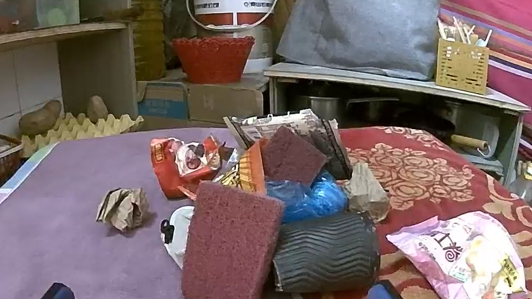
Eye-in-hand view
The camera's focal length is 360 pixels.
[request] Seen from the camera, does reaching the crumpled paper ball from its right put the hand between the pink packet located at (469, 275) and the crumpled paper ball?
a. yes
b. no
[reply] a
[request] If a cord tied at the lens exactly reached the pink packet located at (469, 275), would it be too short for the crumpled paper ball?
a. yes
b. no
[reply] a
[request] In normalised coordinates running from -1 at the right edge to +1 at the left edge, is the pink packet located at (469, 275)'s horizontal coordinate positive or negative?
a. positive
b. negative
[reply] b
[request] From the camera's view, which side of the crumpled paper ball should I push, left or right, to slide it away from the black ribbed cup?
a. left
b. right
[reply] b
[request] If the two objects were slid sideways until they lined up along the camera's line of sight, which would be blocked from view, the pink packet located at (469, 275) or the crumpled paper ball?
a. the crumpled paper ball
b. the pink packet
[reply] a
